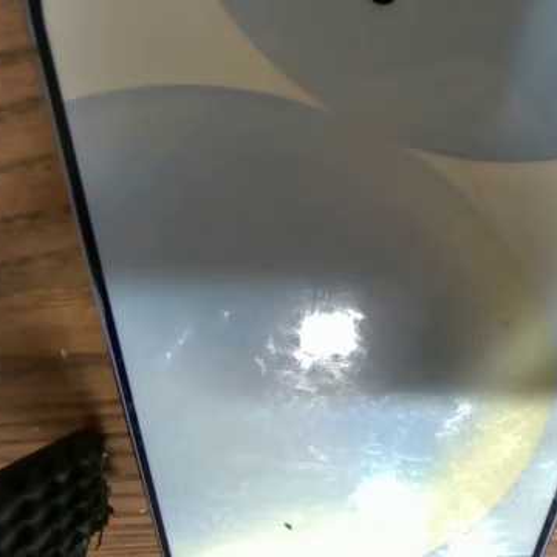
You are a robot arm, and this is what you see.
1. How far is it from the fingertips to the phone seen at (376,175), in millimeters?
55mm
